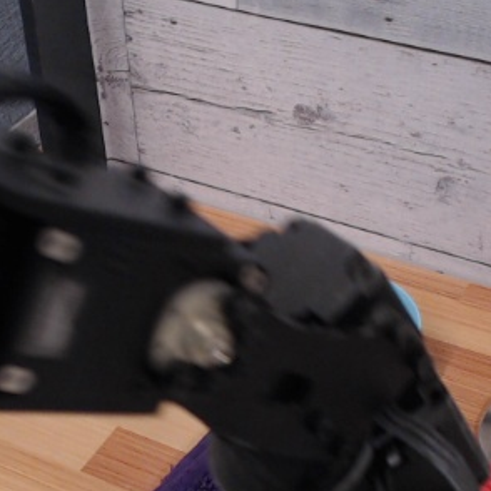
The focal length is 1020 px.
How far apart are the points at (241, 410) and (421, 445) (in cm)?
6.4
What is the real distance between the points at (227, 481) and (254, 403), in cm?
5.3
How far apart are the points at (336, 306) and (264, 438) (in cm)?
3.1
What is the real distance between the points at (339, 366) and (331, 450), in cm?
2.2
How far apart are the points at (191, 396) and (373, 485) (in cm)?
7.7
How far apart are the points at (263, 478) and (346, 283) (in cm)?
5.2
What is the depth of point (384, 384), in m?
0.205
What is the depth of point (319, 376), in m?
0.191
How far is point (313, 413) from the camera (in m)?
0.196
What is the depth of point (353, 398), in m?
0.201
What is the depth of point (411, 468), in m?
0.237
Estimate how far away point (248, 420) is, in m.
0.185
